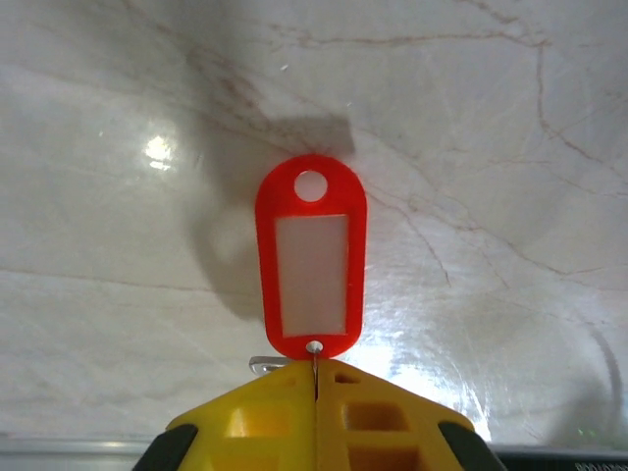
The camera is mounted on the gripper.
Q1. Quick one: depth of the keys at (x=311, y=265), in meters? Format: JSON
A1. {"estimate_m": 0.085}

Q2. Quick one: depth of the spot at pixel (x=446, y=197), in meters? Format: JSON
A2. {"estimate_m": 0.081}

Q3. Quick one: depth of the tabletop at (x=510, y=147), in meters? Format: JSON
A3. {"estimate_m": 0.073}

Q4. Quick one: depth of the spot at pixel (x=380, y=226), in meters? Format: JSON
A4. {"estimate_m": 0.085}

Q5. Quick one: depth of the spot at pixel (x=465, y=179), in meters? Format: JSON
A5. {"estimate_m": 0.078}

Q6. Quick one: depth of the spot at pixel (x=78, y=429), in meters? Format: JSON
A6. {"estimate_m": 0.143}

